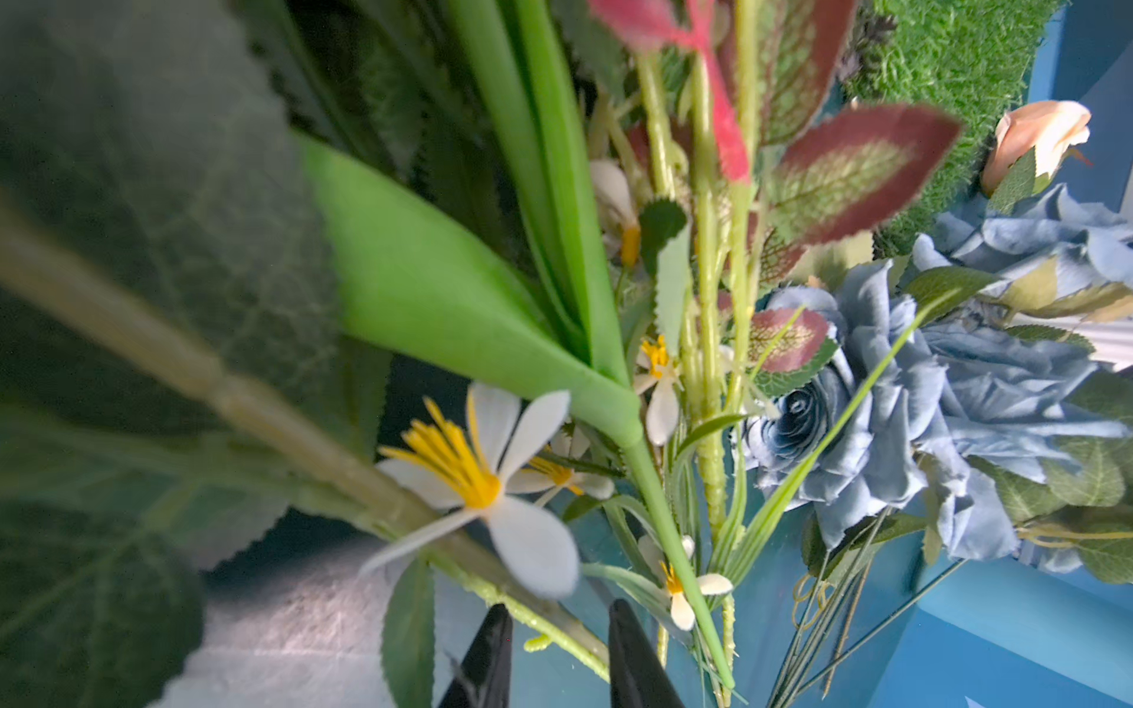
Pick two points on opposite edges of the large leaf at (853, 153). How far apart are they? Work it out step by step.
True size ≈ 1.8 cm
Edges: (832, 118), (892, 215)
Size in pixels = √((892 - 832)² + (215 - 118)²) = 114 px
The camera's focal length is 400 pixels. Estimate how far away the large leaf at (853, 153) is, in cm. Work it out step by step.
Depth = focal length · true size / size in pixels = 400 · 1.8 / 114 = 6.3 cm
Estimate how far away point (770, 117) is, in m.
0.07
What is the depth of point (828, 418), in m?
0.14
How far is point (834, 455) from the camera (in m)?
0.14
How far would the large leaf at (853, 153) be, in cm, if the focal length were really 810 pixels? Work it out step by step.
Depth = focal length · true size / size in pixels = 810 · 1.8 / 114 = 12.8 cm
